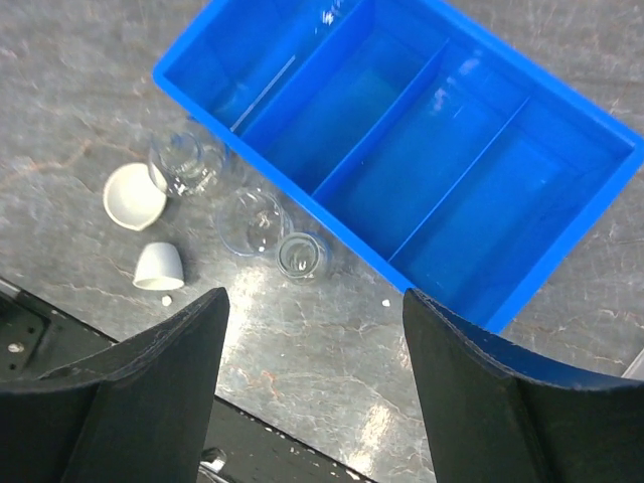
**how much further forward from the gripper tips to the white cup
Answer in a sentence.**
Depth-wise, along the approach, the white cup lies in front of the fingers by 136mm.

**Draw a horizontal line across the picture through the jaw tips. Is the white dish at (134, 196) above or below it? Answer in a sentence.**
The white dish at (134, 196) appears above the jaw tips in the picture.

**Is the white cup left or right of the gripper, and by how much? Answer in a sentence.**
I need to move sideways to line up with the white cup, and the move is 144mm to the left.

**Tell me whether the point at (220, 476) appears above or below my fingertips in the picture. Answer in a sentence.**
The point at (220, 476) appears below the fingertips in the picture.

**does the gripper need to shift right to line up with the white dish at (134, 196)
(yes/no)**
No.

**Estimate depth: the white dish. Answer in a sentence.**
The estimated depth of the white dish from the camera is 391mm.

